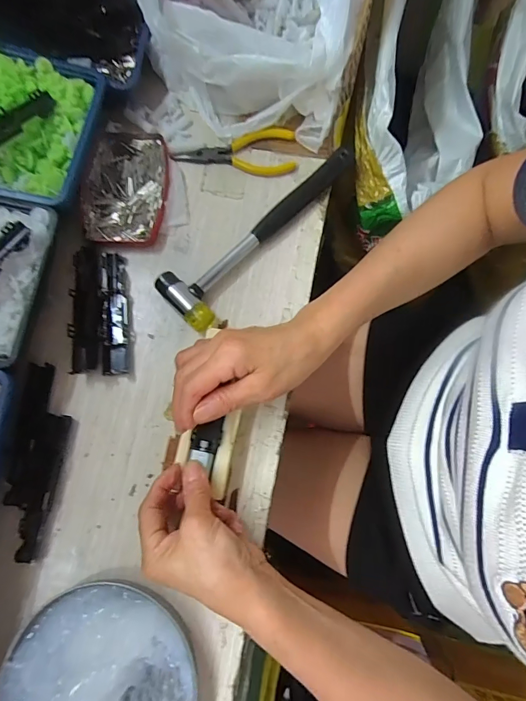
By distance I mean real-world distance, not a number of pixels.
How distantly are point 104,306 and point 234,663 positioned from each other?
1.039ft

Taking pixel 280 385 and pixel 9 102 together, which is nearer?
pixel 280 385

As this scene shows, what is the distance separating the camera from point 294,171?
399 mm

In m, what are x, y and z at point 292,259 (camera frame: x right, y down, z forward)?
(0.028, -0.088, 0.381)

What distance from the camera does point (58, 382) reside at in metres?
0.356

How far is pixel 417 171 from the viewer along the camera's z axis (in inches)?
18.46

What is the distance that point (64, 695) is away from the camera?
28.6 centimetres

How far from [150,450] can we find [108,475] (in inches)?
1.61

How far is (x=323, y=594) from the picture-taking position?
465 millimetres

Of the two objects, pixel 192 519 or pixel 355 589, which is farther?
pixel 355 589

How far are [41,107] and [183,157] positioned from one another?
13.0 cm

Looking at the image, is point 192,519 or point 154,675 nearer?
point 192,519

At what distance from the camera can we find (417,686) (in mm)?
252

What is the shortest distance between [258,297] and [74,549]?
268 millimetres

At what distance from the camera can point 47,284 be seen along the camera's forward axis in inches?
14.88

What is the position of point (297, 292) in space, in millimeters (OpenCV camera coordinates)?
(33, -55, 374)

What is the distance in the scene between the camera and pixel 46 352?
36.3cm

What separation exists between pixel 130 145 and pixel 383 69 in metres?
0.259

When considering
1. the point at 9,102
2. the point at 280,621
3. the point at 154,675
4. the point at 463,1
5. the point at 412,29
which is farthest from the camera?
the point at 412,29

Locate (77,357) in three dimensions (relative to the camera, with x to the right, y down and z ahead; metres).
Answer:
(-0.164, 0.006, 0.348)

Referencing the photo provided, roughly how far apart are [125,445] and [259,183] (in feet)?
0.939

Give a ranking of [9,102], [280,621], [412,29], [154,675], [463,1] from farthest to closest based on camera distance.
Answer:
[412,29]
[463,1]
[9,102]
[154,675]
[280,621]

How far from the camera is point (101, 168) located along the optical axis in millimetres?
403
